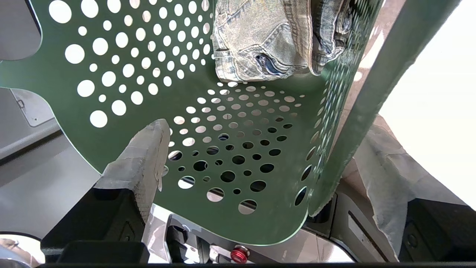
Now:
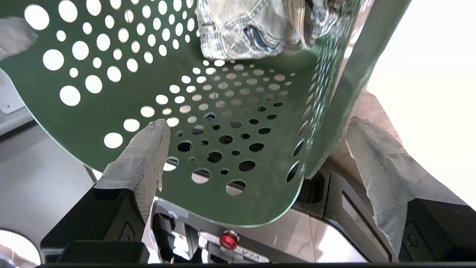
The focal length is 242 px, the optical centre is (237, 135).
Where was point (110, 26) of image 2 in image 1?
[137, 57]
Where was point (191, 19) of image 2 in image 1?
[207, 44]
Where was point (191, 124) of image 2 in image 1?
[206, 144]
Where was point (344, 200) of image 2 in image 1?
[351, 220]
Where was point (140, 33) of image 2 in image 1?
[161, 60]
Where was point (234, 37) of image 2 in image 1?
[247, 62]
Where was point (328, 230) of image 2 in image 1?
[335, 251]
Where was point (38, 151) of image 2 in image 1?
[59, 161]
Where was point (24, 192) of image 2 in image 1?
[45, 199]
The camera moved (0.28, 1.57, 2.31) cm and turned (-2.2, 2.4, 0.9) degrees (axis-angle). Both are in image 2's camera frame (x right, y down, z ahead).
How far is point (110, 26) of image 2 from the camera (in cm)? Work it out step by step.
In image 1: (137, 57)
Lens distortion: small
Without the rotation = (137, 57) rotated by (2.2, -2.4, -0.9) degrees = (122, 47)
Parallax in y = 47 - 26 = 21 px
Pixels from centre = 47 - 135 = -88 px
Depth = (focal length * move down - pixels from centre * move ahead) / parallax = (242 * 1.57 - (-88) * 2.31) / 21 = (379.94 - (-203.28)) / 21 = 583.22 / 21 = 27.8 cm
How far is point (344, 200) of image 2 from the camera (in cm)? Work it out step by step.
In image 1: (351, 220)
Lens distortion: small
Without the rotation = (351, 220) rotated by (2.2, -2.4, -0.9) degrees = (339, 207)
Parallax in y = 207 - 200 = 7 px, too small to triangulate
Depth by eye ≈ 29.9 cm
